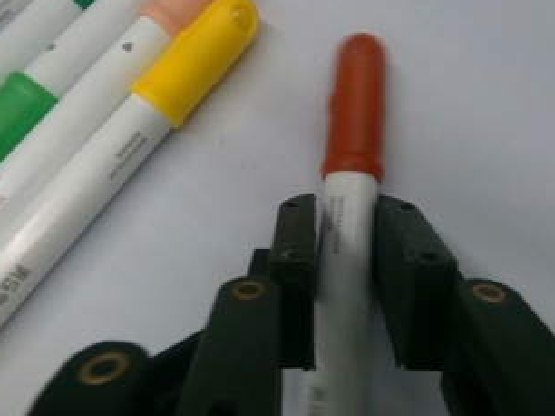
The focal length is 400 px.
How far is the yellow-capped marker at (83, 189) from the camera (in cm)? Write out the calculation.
Real size ≈ 1.4 cm
Edges: (62, 171), (103, 207)
Size in the image = sqrt((103 - 62)^2 + (207 - 171)^2) = 55 px
Distance from the camera = focal length * real size / size in the image = 400 * 1.4 / 55 = 10.2 cm
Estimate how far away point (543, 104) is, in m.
0.127
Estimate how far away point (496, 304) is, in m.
0.064
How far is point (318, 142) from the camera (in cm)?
12.5
